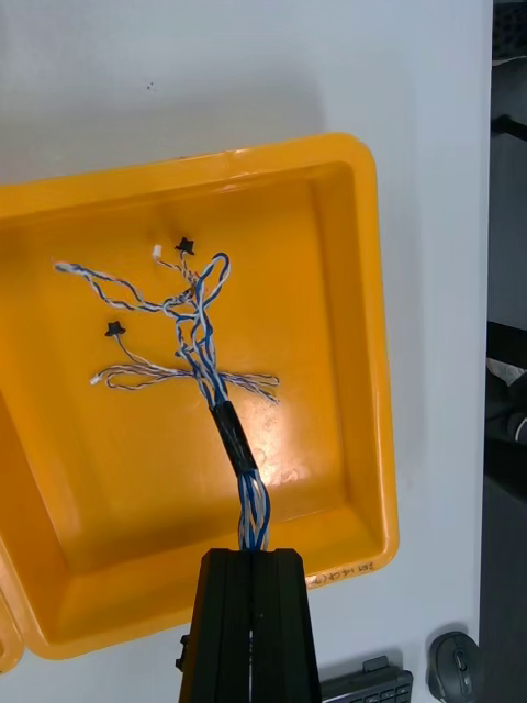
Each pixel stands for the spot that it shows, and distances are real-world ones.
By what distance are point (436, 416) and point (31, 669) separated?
1.506 ft

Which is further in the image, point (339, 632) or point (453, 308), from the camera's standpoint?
point (339, 632)

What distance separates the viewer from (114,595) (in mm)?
360

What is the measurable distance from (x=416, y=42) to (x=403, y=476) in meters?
0.374

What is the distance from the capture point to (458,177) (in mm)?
356

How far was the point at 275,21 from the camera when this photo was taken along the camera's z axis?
29.6 centimetres

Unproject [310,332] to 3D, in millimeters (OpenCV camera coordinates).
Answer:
(47, -16, 365)

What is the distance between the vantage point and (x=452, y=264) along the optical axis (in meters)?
0.378

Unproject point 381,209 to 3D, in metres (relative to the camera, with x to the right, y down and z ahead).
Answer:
(0.103, -0.115, 0.350)

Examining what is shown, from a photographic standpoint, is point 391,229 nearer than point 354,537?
Yes

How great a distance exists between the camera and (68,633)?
1.095 ft

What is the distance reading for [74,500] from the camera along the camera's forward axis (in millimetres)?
366

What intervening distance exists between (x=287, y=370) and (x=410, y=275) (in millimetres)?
134

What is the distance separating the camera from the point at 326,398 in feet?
1.265

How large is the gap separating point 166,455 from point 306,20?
1.138 feet

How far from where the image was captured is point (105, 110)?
0.958ft

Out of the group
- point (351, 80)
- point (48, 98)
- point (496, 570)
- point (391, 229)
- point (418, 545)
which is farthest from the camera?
point (496, 570)

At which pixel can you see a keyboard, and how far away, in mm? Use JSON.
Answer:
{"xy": [368, 683], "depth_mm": 481}
